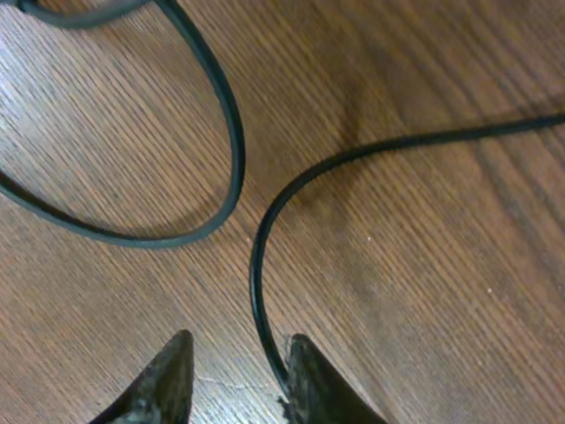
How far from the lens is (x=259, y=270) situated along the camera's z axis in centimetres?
13.4

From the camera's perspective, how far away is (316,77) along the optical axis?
0.423ft

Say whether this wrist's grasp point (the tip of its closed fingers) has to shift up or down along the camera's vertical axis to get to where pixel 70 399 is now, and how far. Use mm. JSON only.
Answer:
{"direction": "down", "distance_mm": 41}

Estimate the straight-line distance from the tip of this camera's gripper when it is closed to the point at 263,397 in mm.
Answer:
59

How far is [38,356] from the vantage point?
143 millimetres

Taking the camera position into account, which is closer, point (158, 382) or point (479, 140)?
point (158, 382)

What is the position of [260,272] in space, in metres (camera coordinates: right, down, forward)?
(-0.008, 0.021, 0.135)

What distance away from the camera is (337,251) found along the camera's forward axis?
0.443 ft

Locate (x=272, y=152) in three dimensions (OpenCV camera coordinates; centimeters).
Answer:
(-0.4, -2.0, 13.2)

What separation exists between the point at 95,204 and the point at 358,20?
0.11 m

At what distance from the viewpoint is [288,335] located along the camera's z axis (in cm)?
13.9

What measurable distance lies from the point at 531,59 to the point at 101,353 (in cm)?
18.1

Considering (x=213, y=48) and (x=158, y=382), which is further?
(x=213, y=48)

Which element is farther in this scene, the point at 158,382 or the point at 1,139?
the point at 1,139

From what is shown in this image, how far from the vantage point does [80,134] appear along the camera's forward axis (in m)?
0.13

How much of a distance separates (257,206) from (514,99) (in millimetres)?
89

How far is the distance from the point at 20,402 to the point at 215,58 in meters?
0.16

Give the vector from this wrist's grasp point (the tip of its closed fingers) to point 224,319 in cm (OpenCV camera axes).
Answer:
(-1.2, 0.5, 4.5)

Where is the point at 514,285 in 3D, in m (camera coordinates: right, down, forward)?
(0.077, 0.025, 0.135)

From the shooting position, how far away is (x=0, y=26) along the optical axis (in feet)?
0.42

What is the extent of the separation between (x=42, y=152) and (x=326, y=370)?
12.6cm

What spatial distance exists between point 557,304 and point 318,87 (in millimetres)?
107

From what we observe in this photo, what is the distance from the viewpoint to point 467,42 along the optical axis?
0.415ft

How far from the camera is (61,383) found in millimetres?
144

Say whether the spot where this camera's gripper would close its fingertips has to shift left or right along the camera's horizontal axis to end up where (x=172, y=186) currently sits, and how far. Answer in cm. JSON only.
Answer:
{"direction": "left", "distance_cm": 3.0}
